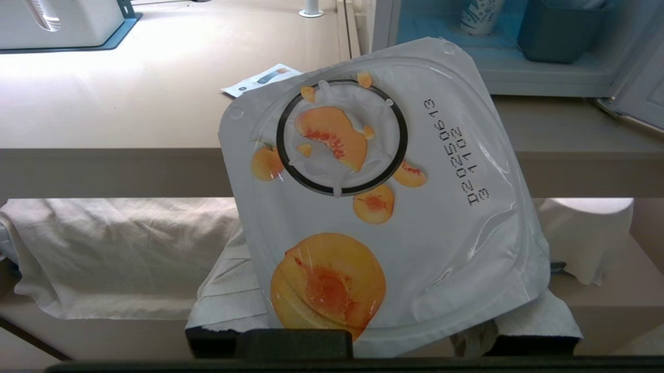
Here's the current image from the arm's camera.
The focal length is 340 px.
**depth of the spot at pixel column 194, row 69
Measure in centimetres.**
It's roughly 58.3 centimetres from the lens.

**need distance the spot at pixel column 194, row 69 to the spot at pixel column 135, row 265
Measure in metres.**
Best guess: 0.488 metres.

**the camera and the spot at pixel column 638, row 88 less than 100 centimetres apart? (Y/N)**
Y

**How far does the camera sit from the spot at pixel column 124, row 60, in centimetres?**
Looks like 60.8 centimetres.

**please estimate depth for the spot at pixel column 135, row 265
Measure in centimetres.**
Around 78.6 centimetres.

